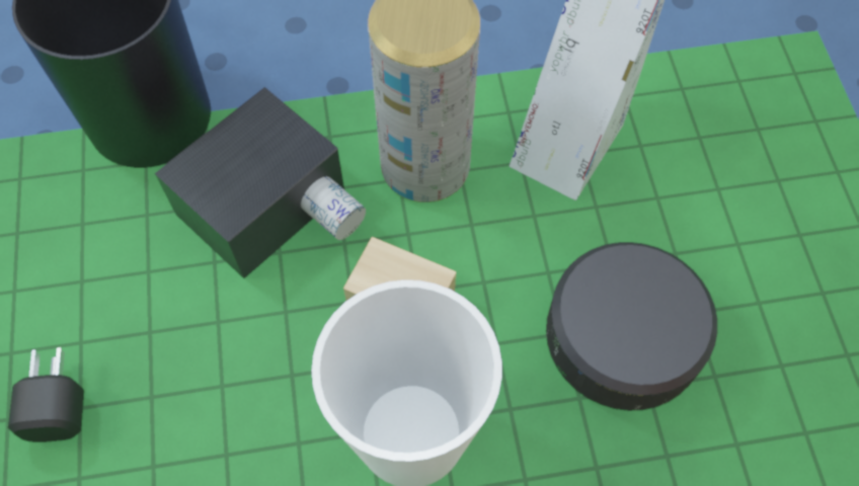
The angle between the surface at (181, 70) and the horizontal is 89°.
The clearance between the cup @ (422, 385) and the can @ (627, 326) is 5.3 cm.
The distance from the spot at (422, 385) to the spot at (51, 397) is 18.5 cm.
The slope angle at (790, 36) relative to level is 2°.
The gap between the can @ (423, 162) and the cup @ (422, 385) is 9.7 cm.
